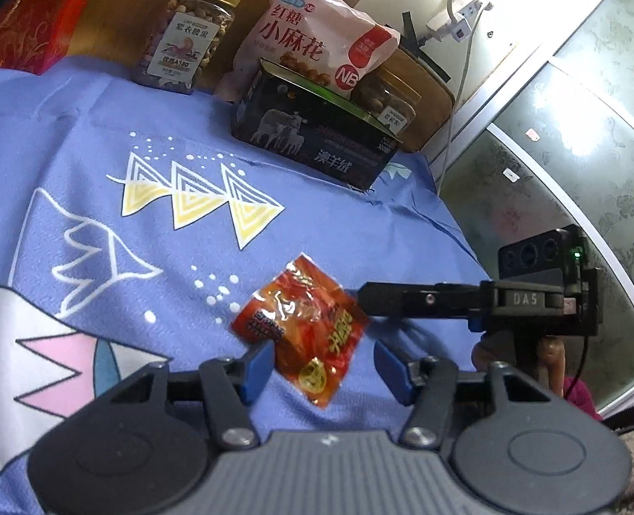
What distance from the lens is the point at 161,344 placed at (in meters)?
0.12

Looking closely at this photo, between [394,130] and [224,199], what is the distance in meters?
0.41

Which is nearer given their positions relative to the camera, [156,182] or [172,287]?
[172,287]

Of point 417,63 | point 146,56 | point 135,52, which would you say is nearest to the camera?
point 146,56

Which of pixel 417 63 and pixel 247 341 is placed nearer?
pixel 247 341

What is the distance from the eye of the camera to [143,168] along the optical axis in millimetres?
193

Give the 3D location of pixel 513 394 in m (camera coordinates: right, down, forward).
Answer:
(0.061, 0.042, 0.074)

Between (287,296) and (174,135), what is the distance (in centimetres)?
18.6

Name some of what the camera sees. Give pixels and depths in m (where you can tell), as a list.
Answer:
- pink bag (318,43): 0.371 m
- blue tablecloth (115,125): 0.199 m
- dark box (318,137): 0.347 m
- glass cabinet door (570,154)
- small red snack packet (305,323): 0.171 m

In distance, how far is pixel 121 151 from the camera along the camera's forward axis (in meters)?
0.19

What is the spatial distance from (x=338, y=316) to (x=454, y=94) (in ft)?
2.28

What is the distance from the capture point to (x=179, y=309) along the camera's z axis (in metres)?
0.14

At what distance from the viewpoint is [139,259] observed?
146mm

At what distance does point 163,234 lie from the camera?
0.17 m

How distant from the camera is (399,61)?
1.620 ft

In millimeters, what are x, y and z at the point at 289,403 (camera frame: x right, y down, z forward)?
(-14, 74, 144)

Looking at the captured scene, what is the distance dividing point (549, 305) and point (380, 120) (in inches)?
16.86

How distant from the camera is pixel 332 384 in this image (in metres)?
0.17
